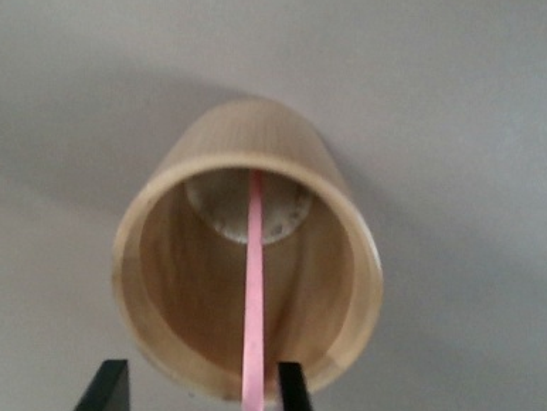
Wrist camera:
quick check: pixel column 0, row 201 or pixel column 312, row 254 closer to cam? Tell me briefly.
Going with pixel column 312, row 254.

Work out which of pixel column 485, row 57 and pixel column 169, row 410 is closer to the camera. Tell me briefly.
Pixel column 485, row 57.

Let me know the depth of pixel column 353, row 172. Answer in cm. Tell me briefly.
28.4 centimeters.

Find the depth of pixel column 296, row 186. Answer in cm. Tell me briefly.
Close to 27.3 centimeters.

How far off is pixel column 68, row 150 from whoever took this picture in cm? Tell me briefly.
That's 27.7 centimeters.

